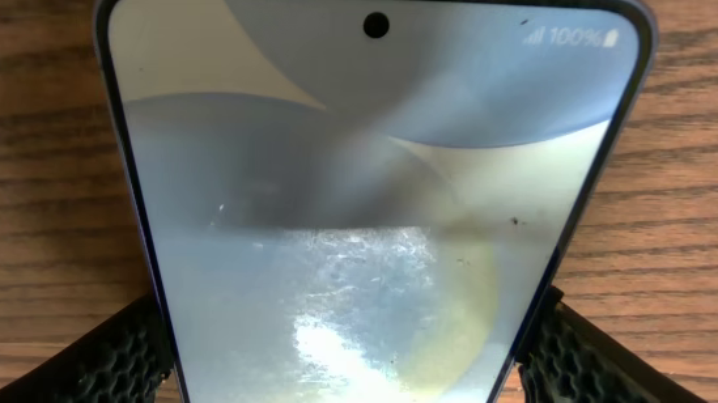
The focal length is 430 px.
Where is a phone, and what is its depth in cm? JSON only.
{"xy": [368, 122], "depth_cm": 6.3}
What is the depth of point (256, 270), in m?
0.078
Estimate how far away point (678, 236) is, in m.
0.086
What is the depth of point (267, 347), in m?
0.089
